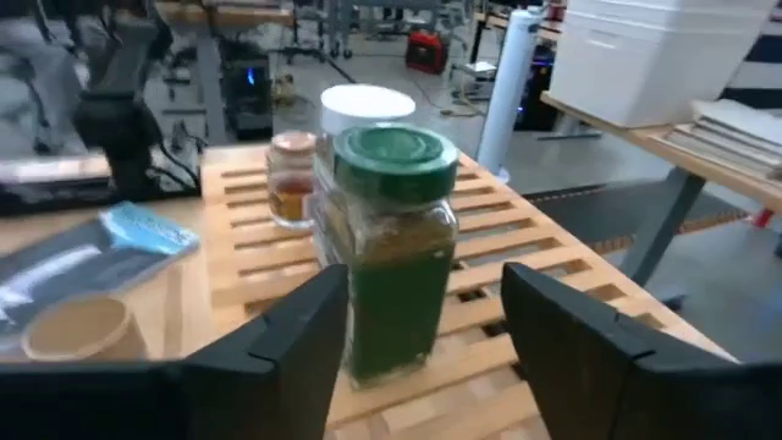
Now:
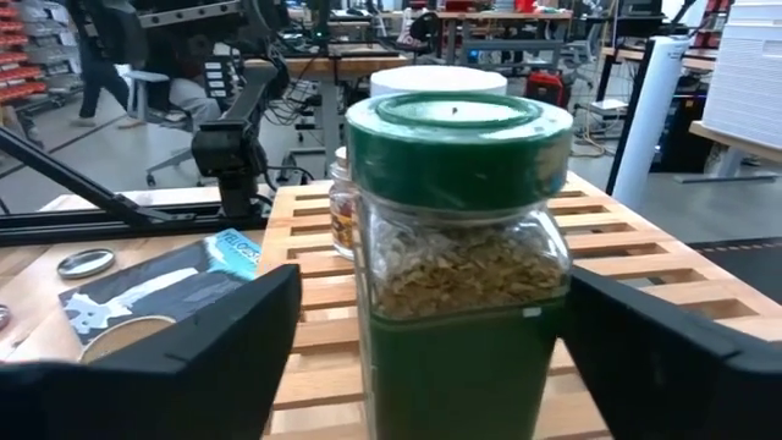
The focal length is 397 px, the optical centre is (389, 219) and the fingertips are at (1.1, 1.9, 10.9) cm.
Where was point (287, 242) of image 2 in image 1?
[228, 218]
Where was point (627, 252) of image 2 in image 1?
[489, 209]
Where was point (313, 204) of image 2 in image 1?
[241, 181]
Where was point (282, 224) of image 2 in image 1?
[217, 201]
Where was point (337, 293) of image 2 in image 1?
[291, 255]
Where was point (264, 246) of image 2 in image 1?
[203, 223]
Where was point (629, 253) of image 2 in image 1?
[491, 209]
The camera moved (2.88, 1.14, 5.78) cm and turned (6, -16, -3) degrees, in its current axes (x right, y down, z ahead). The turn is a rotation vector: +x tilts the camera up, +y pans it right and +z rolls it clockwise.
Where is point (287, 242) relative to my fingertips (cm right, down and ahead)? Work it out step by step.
Match in image 1: (228, 218)
Lens distortion: small
Without the rotation = (228, 218) rotated by (-6, 16, 3) degrees = (346, 253)
Disparity in x = 346 - 287 = 59 px
Pixels from centre = 346 - 389 = -43 px
Depth = (focal length · move right - pixels from centre · move ahead) / disparity = (397 · 2.88 - (-43) · 5.78) / 59 = (1143.36 - (-248.54)) / 59 = 1391.9 / 59 = 23.6 cm
Right of the camera = (x - centre x) · depth / focal length = (287 - 389) · 23.6 / 397 = -6.1 cm
Down from the camera = (y - centre y) · depth / focal length = (242 - 219) · 23.6 / 397 = 1.4 cm
Offset = (right, down, depth) - fingertips = (-6.1, 1.4, 23.6) - (1.1, 1.9, 10.9) = (-7.2, -0.5, 12.7) cm
Between the fingers? no
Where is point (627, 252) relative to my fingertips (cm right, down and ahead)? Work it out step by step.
Match in image 1: (489, 209)
Lens distortion: small
Without the rotation = (489, 209) rotated by (-6, 16, 3) degrees = (619, 261)
Disparity in y = 261 - 252 = 9 px, too small to triangulate
Depth by eye ≈ 23.3 cm
Right of the camera = (x - centre x) · depth / focal length = (627 - 389) · 23.3 / 397 = 14.0 cm
Down from the camera = (y - centre y) · depth / focal length = (252 - 219) · 23.3 / 397 = 1.9 cm
Offset = (right, down, depth) - fingertips = (14.0, 1.9, 23.3) - (1.1, 1.9, 10.9) = (12.9, 0.0, 12.4) cm
Between the fingers? no
